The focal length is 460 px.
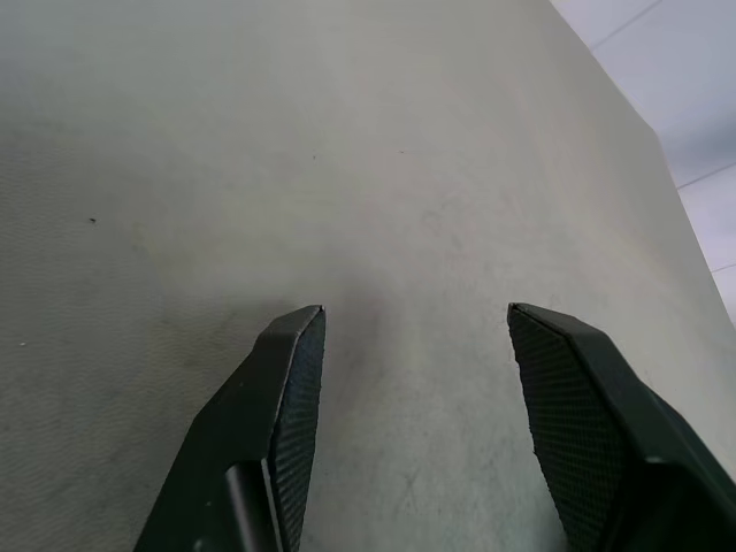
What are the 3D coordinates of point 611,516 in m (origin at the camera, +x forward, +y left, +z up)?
(0.062, -0.034, -0.033)

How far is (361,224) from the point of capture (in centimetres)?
14.1

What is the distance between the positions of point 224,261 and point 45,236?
0.115ft

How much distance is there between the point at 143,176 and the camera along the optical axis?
10.0 centimetres

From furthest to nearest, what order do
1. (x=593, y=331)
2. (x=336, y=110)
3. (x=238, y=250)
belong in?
(x=336, y=110) → (x=238, y=250) → (x=593, y=331)

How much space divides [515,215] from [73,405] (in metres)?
0.196

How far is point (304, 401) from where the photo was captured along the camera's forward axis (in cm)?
8.5

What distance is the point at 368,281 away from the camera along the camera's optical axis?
13.3 cm

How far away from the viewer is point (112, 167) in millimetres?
97

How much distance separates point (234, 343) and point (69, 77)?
0.228ft

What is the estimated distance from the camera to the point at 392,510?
0.109 metres

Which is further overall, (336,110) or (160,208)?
(336,110)

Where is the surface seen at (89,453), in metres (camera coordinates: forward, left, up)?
(0.075, 0.048, -0.030)

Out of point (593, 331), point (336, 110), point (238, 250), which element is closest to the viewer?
point (593, 331)

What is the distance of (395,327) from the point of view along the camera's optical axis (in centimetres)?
13.3

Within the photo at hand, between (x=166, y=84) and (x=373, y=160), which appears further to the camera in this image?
(x=373, y=160)

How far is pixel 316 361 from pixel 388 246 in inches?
2.10

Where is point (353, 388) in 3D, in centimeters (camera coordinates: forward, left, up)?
(11.4, 0.4, -2.8)

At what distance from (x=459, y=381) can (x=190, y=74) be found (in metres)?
0.118

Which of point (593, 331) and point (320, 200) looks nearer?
point (593, 331)

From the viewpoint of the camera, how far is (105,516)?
73mm

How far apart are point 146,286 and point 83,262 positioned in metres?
0.012

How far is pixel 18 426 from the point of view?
0.071m
